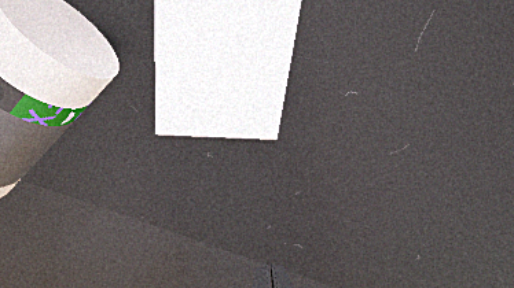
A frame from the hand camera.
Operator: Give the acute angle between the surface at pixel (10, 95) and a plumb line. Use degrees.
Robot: 86°.
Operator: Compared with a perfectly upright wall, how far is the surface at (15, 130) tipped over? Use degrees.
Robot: 65°.
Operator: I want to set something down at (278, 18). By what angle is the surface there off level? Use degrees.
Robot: 0°.
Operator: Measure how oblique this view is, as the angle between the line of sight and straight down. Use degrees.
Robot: 33°.
